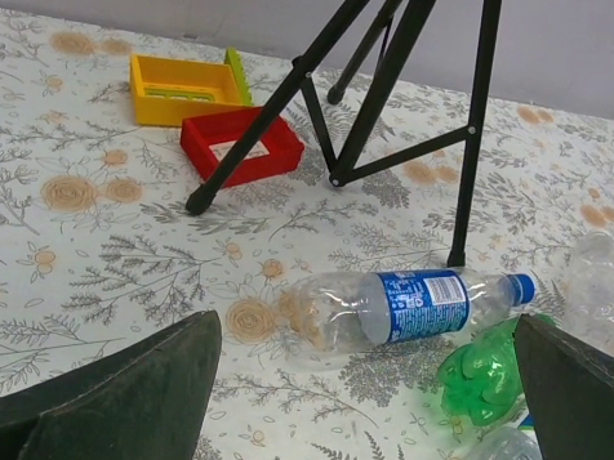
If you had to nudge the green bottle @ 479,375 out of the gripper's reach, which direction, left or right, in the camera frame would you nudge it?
Right.

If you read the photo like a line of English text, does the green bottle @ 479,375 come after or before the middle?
After.

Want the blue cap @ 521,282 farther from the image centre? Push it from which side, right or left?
Left.

